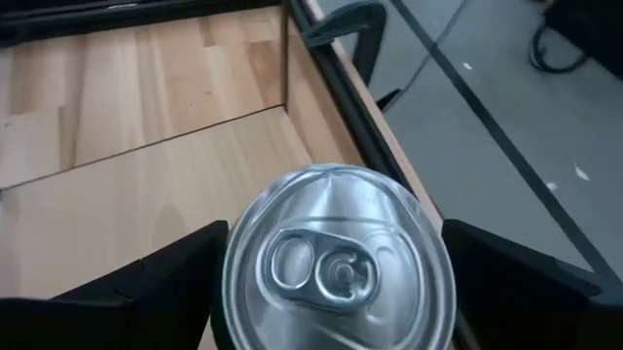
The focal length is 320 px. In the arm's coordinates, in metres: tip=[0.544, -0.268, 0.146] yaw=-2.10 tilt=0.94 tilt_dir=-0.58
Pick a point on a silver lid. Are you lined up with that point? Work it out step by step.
Silver lid: pixel (336, 258)
Spot straight below the gripper: (340, 230)
Error right in the image ~ -0.006 m
Error up in the image ~ -0.017 m
Image right, in the arm's axes = (cos(yaw), sin(yaw)) = (cos(-2.10), sin(-2.10)) = (-0.505, -0.863)
Image up, in the arm's axes = (-sin(yaw), cos(yaw)) = (0.863, -0.505)
Move = error right * image right + error up * image up = -0.006 * (-0.505, -0.863) + (-0.017) * (0.863, -0.505) = (-0.012, 0.014) m
New position = tip + move = (0.544, -0.268) + (-0.012, 0.014) = (0.532, -0.254) m
Length of the move = sqrt((-0.012)**2 + 0.014**2) = 0.018 m
Lined up (within 0.02 m)? 0.018 < 0.02, so yes
